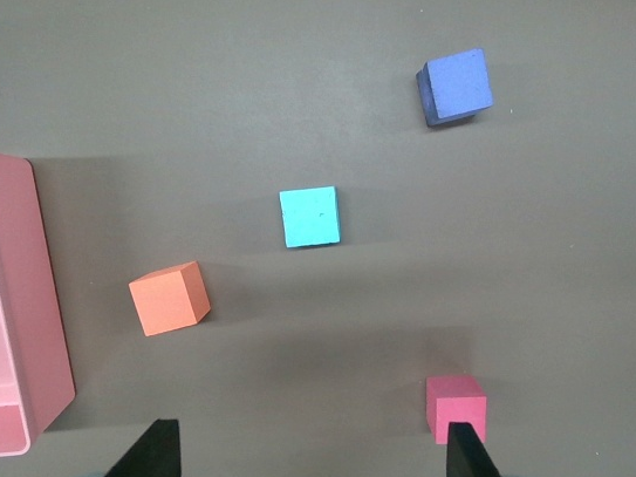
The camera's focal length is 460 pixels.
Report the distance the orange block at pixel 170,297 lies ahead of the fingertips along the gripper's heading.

around 32.7 centimeters

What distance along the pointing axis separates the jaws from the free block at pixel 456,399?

around 34.8 centimeters

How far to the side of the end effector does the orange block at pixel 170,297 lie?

left 17.9 centimeters

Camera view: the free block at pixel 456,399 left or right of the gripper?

right

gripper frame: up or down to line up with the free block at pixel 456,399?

down

